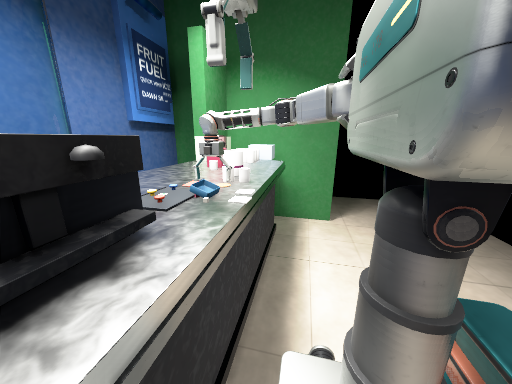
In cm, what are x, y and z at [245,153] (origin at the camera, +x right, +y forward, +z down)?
(-11.4, 227.2, -41.9)

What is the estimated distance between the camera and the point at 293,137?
2.883 metres

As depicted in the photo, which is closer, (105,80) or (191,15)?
(105,80)

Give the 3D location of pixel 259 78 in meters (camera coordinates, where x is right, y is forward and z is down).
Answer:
(0.047, 2.796, -1.522)

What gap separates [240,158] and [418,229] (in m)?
1.299

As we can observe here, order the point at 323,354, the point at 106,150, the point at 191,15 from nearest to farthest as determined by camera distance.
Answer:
the point at 106,150 < the point at 323,354 < the point at 191,15

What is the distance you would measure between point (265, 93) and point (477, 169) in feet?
9.803

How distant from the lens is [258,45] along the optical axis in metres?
2.702

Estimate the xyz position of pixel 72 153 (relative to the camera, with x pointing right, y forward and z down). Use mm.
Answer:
(-361, 411, -76)

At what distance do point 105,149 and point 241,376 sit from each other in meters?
1.216

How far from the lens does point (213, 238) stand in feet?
1.943

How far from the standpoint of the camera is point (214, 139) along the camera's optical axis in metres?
0.923

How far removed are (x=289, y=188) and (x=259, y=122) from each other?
7.418ft

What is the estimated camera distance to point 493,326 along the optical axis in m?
0.405

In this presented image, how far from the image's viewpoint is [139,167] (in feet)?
1.995

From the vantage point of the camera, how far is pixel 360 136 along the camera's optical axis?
0.355m

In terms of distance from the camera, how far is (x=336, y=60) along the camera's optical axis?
2.548 m

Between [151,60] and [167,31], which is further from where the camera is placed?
[167,31]

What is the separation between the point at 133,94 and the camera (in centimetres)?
235.0

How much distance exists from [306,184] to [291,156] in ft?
1.498

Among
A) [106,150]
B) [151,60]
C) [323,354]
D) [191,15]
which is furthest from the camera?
[191,15]

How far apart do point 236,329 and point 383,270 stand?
1179 mm
